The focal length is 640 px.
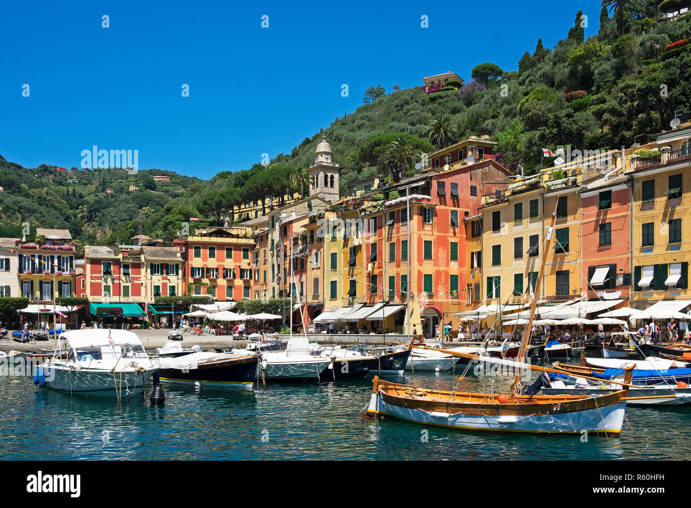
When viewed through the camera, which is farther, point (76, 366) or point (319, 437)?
point (76, 366)

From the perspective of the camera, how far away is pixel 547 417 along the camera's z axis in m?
22.0

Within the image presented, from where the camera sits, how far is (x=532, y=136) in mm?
79250

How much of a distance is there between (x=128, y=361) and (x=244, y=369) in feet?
19.9

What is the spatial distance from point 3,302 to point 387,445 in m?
66.5

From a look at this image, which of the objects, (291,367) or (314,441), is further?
(291,367)

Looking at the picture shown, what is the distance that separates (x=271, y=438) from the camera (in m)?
22.8

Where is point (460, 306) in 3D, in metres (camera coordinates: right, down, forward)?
(11.09, 5.05, 61.78)

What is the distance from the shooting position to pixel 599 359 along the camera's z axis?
33.9 metres

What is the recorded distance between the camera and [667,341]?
4306 cm

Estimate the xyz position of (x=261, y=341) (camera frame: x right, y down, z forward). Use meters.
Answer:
(-6.88, 7.14, 52.34)

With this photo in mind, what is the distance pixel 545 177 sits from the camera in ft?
178

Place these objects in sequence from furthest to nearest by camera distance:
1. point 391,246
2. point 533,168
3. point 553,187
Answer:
point 533,168, point 391,246, point 553,187

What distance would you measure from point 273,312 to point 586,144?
4131 centimetres

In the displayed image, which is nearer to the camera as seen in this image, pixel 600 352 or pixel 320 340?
pixel 600 352

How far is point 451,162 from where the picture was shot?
7388 centimetres

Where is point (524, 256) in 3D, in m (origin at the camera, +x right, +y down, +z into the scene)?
(15.29, 0.25, 54.81)

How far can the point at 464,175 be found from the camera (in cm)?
6331

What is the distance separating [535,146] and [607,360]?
49.5 m

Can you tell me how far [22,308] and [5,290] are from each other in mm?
5592

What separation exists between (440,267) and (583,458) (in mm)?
42443

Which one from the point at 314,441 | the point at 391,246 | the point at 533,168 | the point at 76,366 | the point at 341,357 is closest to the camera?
the point at 314,441

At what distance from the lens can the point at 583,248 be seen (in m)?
49.9
